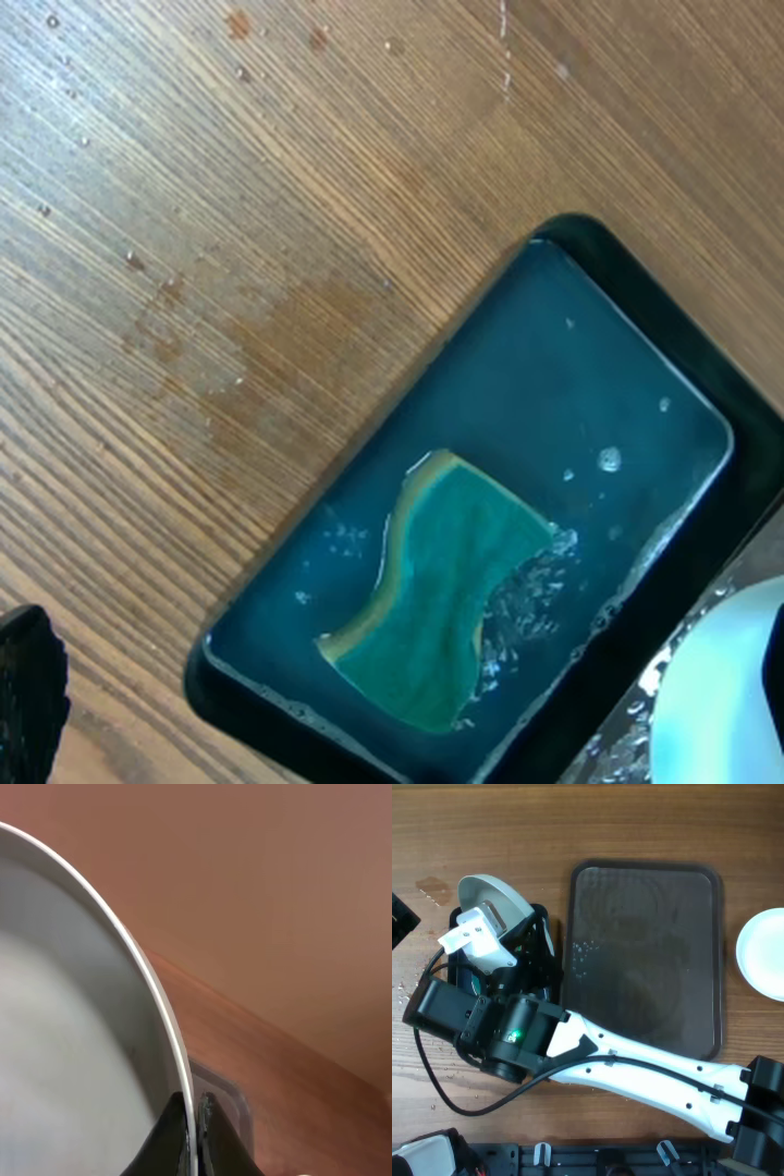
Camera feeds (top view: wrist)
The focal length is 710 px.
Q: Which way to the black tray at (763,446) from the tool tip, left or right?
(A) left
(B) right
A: B
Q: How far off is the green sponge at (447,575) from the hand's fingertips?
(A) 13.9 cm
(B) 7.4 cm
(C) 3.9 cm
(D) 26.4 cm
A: D
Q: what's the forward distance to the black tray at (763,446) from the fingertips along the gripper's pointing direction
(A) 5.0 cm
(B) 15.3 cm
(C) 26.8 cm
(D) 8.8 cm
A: C
